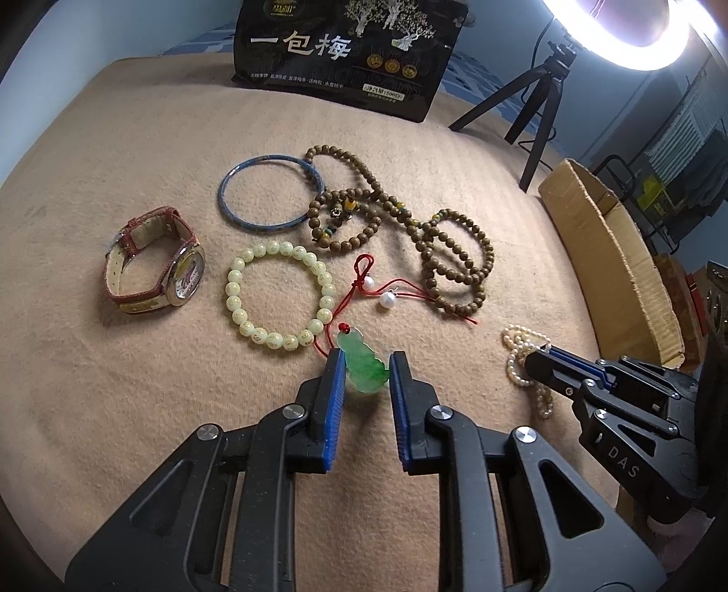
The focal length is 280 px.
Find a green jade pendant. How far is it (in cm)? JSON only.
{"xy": [367, 370], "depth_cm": 12.1}
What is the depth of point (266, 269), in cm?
14.4
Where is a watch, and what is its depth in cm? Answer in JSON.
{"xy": [180, 278], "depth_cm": 11.1}
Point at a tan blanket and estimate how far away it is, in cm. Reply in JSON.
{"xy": [153, 369], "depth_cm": 10.1}
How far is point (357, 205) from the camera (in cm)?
17.8
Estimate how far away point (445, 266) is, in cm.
16.5
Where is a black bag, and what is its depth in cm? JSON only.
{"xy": [380, 56], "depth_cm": 22.4}
